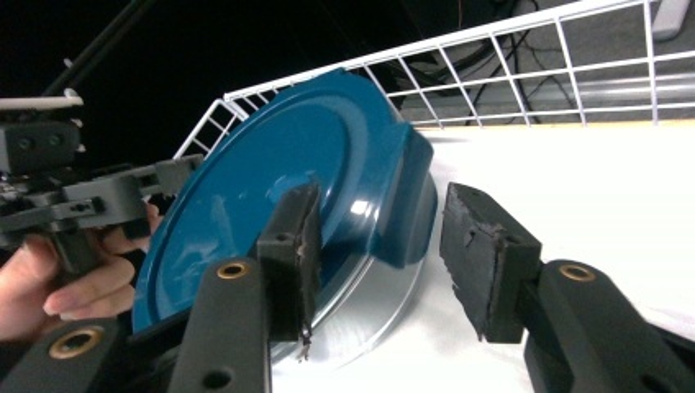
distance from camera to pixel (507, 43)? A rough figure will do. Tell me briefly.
I'd estimate 1.55 meters.
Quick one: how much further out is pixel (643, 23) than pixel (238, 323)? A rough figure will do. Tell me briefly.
1.13 meters behind.
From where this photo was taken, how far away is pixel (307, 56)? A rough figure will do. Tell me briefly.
About 1.47 meters from the camera.
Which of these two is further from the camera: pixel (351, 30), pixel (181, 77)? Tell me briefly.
pixel (351, 30)
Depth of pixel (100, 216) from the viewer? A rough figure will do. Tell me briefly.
Maybe 0.17 meters.
